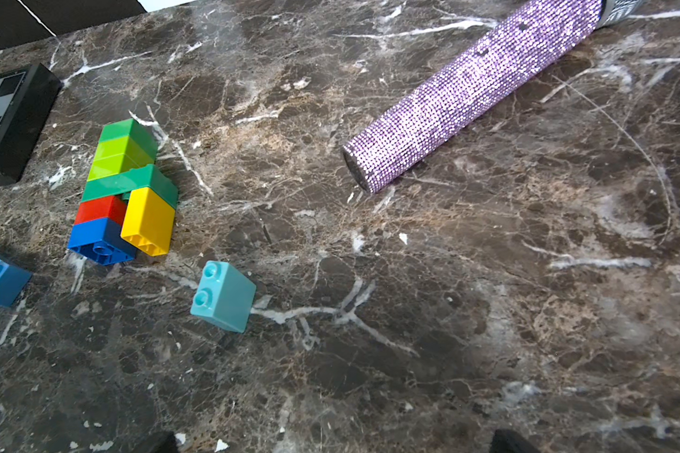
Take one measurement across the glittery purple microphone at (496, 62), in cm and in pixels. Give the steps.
Actual span ~ 3.7 cm
Edge pixels: (480, 39), (515, 89)
Apparent span = sqrt((515 - 480)**2 + (89 - 39)**2) = 61 px
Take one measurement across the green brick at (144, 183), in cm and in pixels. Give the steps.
Actual span ~ 6.7 cm
Edge pixels: (90, 180), (175, 186)
Apparent span = sqrt((175 - 90)**2 + (186 - 180)**2) = 85 px
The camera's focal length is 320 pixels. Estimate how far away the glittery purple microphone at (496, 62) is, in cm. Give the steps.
Distance = focal length * actual span / apparent span = 320 * 3.7 / 61 = 19.4 cm
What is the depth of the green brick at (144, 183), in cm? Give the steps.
Distance = focal length * actual span / apparent span = 320 * 6.7 / 85 = 25.2 cm
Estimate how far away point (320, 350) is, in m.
0.196
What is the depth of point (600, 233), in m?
0.183
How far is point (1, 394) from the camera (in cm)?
24.0
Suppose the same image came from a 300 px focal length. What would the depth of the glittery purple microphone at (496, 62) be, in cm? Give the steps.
Distance = focal length * actual span / apparent span = 300 * 3.7 / 61 = 18.2 cm
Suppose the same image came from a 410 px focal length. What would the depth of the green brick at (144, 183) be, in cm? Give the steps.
Distance = focal length * actual span / apparent span = 410 * 6.7 / 85 = 32.3 cm
